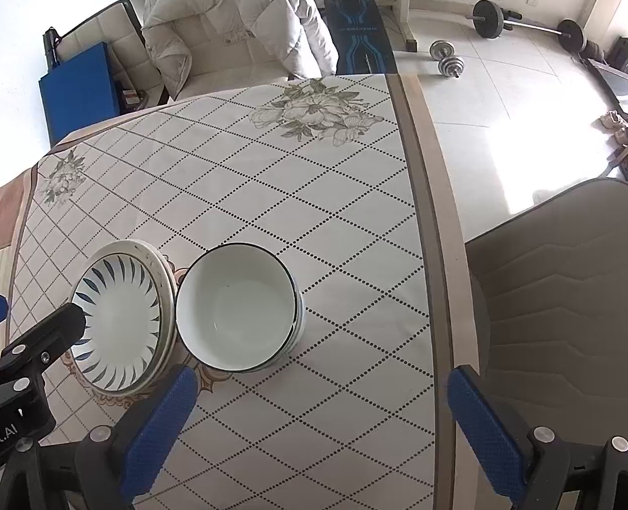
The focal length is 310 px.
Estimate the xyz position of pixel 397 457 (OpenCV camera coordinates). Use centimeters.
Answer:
(9.2, 22.2, 28.5)

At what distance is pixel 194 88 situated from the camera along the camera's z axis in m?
0.93

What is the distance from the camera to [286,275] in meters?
0.27

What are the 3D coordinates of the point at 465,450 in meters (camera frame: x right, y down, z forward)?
(0.172, 0.219, 0.275)

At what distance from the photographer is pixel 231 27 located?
2.559 feet

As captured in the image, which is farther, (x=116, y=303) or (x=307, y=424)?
(x=116, y=303)

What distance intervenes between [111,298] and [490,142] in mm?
1479

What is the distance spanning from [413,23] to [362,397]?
2.16 m

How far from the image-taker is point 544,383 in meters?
0.36

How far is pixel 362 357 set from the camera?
1.071 feet

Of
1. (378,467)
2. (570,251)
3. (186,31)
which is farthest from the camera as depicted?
(186,31)

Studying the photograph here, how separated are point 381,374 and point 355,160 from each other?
0.27 meters

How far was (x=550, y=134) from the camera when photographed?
119.1 cm

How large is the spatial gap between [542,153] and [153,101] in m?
1.70

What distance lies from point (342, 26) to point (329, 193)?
144.6cm

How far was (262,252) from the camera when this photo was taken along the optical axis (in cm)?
27.6

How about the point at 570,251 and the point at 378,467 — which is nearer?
the point at 378,467

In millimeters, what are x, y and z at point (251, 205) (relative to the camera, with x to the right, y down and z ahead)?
(-81, -65, 402)

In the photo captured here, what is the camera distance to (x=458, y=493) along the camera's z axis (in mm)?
257

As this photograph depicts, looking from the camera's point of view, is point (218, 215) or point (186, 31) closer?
point (218, 215)

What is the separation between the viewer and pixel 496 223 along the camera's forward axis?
1.08 metres

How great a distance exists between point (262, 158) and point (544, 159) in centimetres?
141.0

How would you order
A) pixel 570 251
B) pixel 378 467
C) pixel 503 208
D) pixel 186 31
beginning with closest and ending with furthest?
1. pixel 378 467
2. pixel 570 251
3. pixel 186 31
4. pixel 503 208
